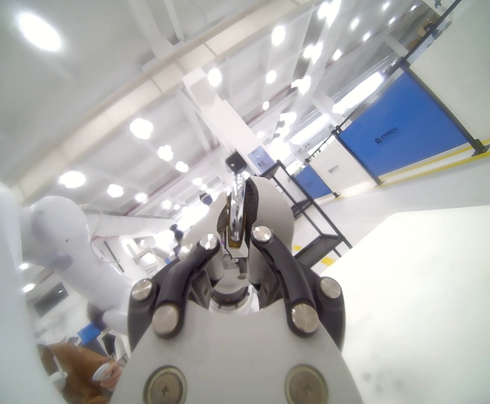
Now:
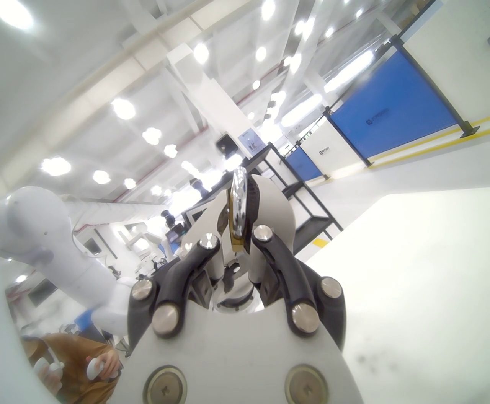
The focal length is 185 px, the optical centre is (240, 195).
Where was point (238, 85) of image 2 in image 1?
[249, 106]
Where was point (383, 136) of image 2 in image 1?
[393, 154]
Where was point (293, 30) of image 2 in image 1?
[302, 54]
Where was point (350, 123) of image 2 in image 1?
[359, 141]
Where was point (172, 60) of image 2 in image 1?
[187, 83]
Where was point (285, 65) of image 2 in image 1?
[294, 86]
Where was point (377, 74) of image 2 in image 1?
[385, 94]
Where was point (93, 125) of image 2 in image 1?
[110, 141]
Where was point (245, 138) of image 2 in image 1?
[254, 155]
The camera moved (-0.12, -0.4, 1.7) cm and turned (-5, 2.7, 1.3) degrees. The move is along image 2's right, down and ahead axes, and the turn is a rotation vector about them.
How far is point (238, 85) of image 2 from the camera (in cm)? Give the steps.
Match in image 1: (249, 106)
Lens distortion: small
Corrected for the turn = (249, 106) rotated by (5, -2.7, -1.3) degrees = (238, 85)
Disparity in x = 238 - 238 = 0 px, too small to triangulate
Estimated depth: about 424.1 cm
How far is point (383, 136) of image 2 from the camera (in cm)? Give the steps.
Match in image 1: (393, 154)
Lens distortion: too large to triangulate
Estimated depth: about 236.4 cm
